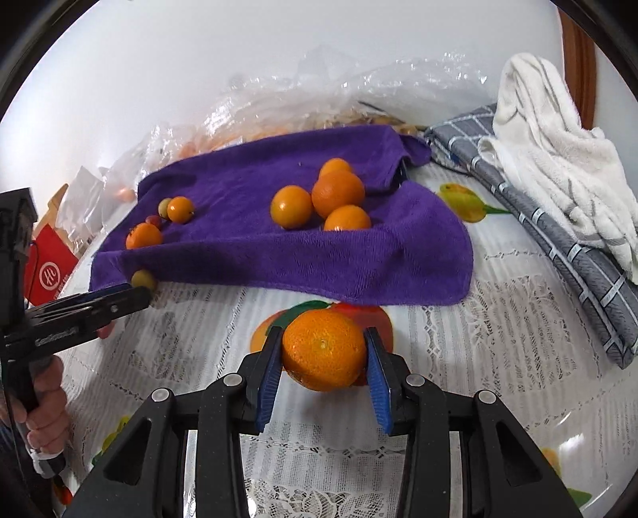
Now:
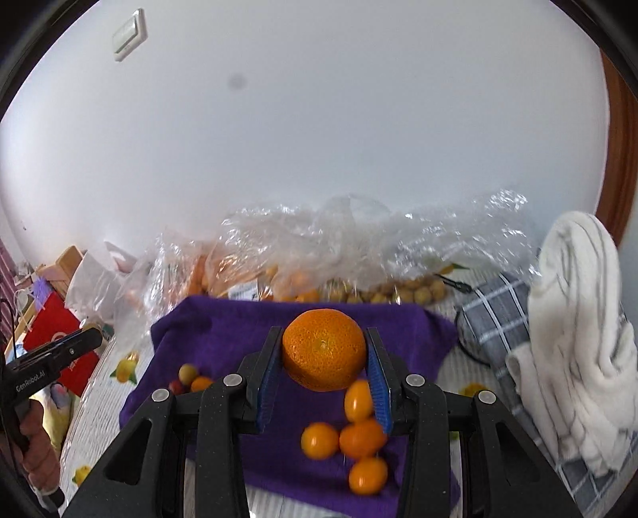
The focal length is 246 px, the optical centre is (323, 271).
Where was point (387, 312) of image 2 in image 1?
[360, 132]
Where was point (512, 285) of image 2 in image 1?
[476, 116]
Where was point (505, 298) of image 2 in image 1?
[469, 122]
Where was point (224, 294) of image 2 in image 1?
[211, 150]
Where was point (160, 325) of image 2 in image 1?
[146, 181]
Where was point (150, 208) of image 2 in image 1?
[146, 114]
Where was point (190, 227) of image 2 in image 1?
[182, 121]
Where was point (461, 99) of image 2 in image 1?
out of view
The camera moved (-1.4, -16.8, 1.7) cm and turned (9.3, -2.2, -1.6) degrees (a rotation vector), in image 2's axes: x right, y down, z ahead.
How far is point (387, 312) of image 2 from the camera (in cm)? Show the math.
Match in image 1: (360, 132)
Lens distortion: too large to triangulate
Depth ~ 26.1 cm
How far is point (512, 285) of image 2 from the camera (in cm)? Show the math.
Match in image 1: (476, 116)
Lens distortion: too large to triangulate
Depth ~ 22.3 cm
